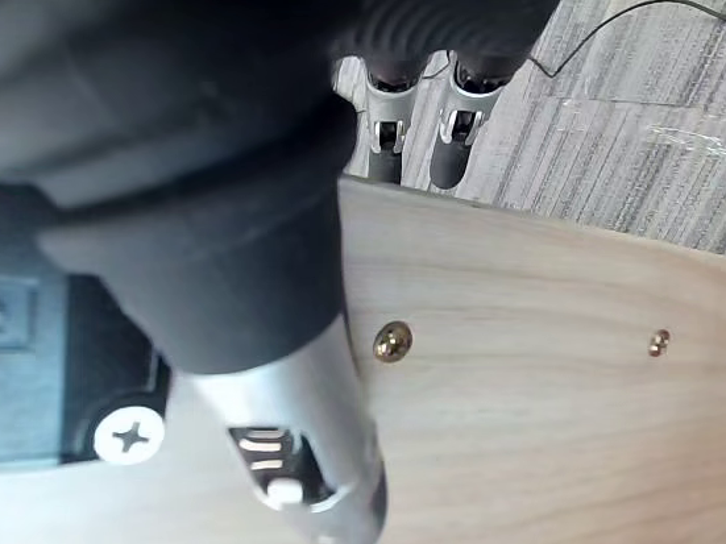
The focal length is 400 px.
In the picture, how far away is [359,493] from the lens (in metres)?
0.079

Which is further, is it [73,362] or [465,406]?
[465,406]

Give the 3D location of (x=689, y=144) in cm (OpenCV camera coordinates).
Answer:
(52.9, -20.7, 68.6)

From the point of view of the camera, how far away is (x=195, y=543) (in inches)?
2.91

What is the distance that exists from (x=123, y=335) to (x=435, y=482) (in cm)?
8.0

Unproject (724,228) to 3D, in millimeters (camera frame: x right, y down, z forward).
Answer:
(543, -65, 634)

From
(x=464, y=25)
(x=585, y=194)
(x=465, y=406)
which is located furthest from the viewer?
(x=585, y=194)

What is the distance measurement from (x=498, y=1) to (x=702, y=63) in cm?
85.7

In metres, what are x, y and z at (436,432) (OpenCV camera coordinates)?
(0.017, 0.038, 0.095)

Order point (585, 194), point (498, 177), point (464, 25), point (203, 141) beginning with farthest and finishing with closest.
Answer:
point (498, 177), point (585, 194), point (464, 25), point (203, 141)

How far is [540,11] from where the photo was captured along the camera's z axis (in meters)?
0.074

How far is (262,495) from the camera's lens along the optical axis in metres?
0.074

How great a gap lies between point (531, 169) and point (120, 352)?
1.006m

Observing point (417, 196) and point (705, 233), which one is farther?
point (705, 233)

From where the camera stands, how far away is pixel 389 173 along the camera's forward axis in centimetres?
19.3

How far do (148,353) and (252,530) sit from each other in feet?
0.149

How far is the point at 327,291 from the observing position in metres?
0.061

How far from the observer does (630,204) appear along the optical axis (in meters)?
0.757

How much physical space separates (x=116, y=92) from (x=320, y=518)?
0.260 ft

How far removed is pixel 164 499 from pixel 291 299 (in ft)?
0.156

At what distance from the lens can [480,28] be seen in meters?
0.071

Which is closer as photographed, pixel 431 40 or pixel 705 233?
pixel 431 40

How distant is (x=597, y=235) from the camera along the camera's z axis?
10.5 centimetres
